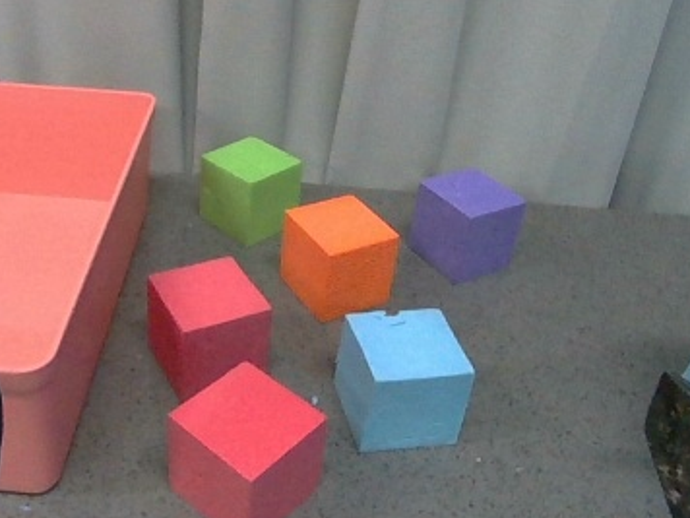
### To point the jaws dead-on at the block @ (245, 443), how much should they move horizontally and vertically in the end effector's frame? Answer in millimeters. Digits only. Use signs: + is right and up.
[-11, -207]

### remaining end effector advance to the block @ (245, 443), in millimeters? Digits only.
208

